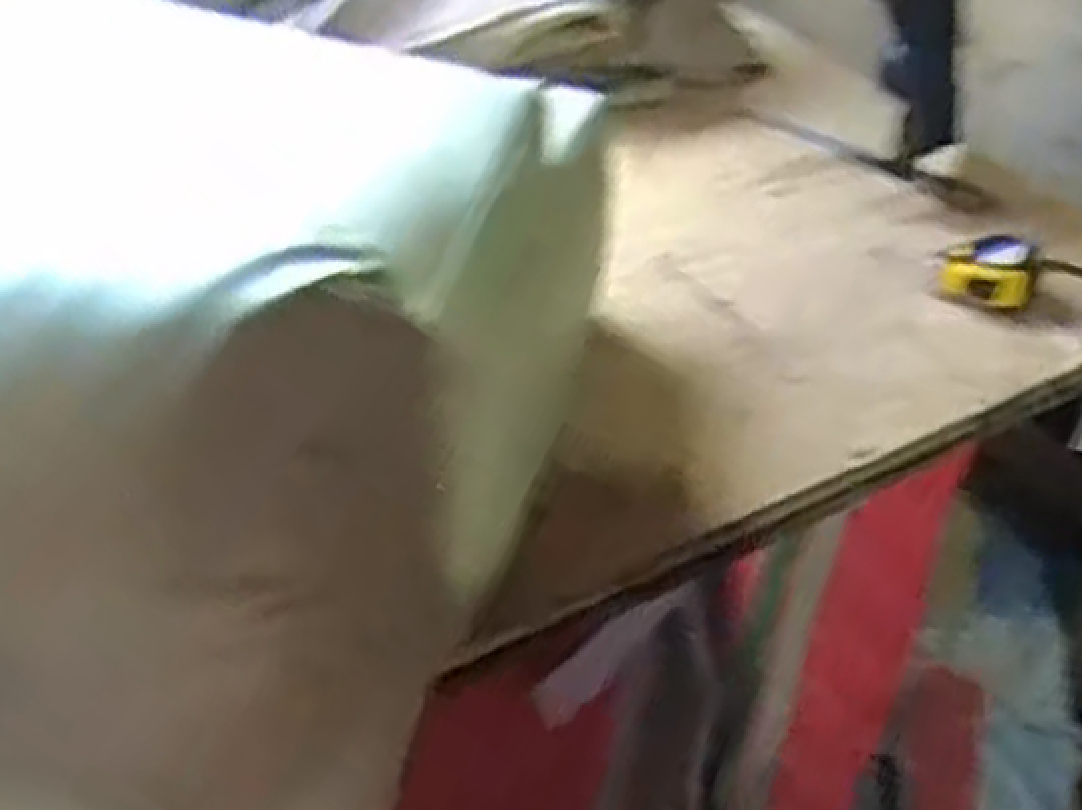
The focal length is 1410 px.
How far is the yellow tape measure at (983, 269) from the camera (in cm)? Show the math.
Edge pixels: (938, 273), (1040, 273)
Actual span ≈ 8.6 cm
Span in pixels = 1040 − 938 = 102 px
Depth = focal length × actual span / span in pixels = 1410 × 8.6 / 102 = 118.9 cm
